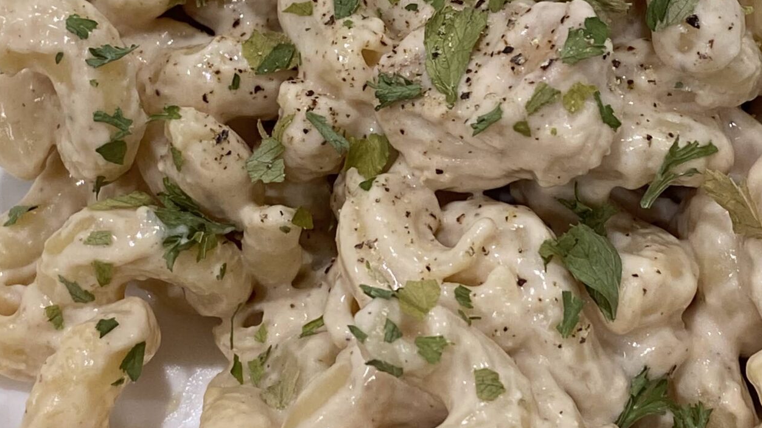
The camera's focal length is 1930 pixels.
Compute the depth of the chopped parsley garnish near (451, 45) in camera coordinates. (Unit: centimeters) Tell me briefly. -> Somewhere near 25.3 cm.
What does the chopped parsley garnish near (451, 45) measure lengthwise? (Unit: centimeters) Answer in a sentence. -> I make the chopped parsley garnish near (451, 45) about 1.3 cm.
Looking at the picture, what's the actual width of the chopped parsley garnish near (451, 45)? (Unit: centimeters) Tell me briefly. -> 0.7 cm or so.
